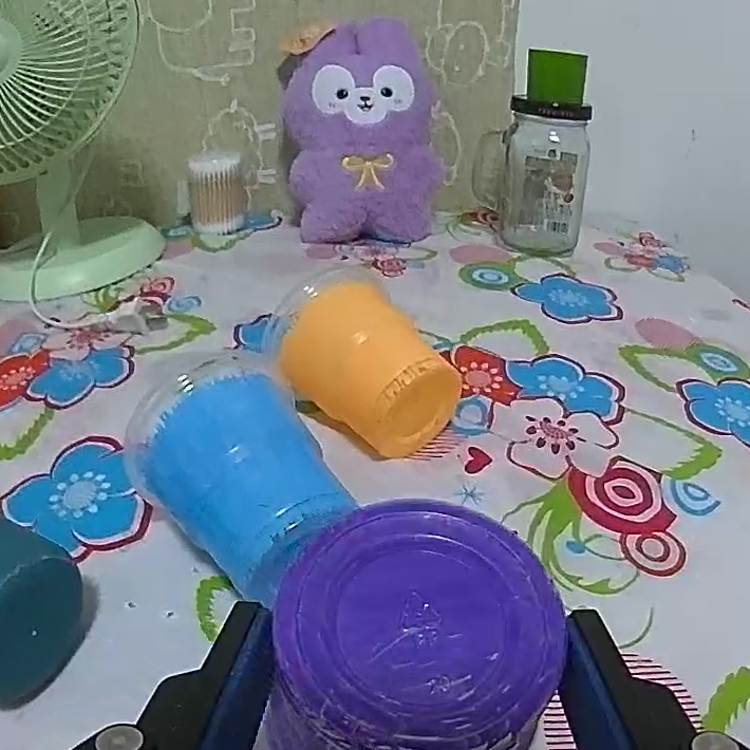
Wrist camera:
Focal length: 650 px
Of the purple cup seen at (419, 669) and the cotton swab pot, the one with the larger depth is the cotton swab pot.
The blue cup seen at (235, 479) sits 217 millimeters from the camera.
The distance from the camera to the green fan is 331 millimeters.
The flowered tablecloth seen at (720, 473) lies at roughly 313 millimeters from the camera.
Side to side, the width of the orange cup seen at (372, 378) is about 62 millimeters.
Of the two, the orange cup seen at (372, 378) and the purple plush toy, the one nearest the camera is the orange cup.
